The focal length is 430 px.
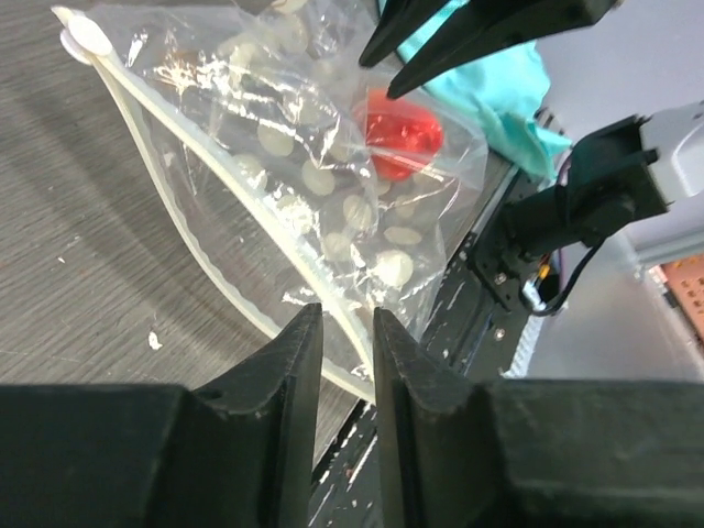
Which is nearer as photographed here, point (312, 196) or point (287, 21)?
point (312, 196)

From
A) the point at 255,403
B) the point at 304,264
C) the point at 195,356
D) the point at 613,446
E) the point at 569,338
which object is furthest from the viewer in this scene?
the point at 569,338

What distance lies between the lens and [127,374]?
0.670 ft

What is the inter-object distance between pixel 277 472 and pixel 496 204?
453mm

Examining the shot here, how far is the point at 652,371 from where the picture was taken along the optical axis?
24.00 inches

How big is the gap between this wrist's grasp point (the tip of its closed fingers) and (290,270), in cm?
13.7

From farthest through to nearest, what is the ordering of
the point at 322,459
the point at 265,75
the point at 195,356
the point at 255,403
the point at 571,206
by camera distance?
the point at 571,206 > the point at 265,75 > the point at 322,459 > the point at 195,356 > the point at 255,403

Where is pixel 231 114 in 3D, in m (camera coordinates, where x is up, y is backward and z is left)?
(0.098, -0.280, 0.079)

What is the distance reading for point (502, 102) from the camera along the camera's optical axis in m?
0.48

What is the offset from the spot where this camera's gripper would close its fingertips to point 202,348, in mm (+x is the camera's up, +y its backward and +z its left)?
(-27, -81, 78)

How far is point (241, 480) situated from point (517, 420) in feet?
0.12

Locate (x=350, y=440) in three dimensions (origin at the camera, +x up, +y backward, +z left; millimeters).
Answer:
(-109, -269, 1)

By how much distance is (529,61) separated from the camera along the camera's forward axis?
20.50 inches

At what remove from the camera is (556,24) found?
20.7cm

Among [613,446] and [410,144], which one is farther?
[410,144]

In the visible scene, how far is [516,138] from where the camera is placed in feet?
1.60

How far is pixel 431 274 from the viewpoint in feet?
1.19

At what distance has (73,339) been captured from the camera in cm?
19.5

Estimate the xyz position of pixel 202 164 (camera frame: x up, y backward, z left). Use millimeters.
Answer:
(62, -264, 92)

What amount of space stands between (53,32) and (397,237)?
0.25 m

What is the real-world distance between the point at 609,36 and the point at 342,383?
23.88 inches

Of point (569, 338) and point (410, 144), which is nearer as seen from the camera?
point (410, 144)

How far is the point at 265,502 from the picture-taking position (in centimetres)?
6.5

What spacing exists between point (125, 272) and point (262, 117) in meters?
0.14

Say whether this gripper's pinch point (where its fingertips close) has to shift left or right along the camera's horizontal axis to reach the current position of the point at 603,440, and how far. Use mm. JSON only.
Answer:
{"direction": "right", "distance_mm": 21}

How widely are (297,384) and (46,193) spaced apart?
0.19 m

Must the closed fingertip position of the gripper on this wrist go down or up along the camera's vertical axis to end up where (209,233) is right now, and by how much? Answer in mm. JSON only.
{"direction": "up", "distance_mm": 36}
